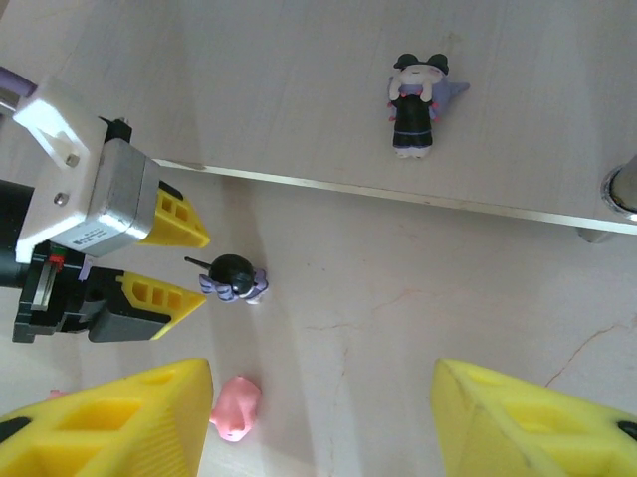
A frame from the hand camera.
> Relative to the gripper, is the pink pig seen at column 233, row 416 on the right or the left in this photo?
left
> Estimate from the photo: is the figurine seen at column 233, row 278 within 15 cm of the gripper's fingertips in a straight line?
no
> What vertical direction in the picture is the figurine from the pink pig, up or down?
up
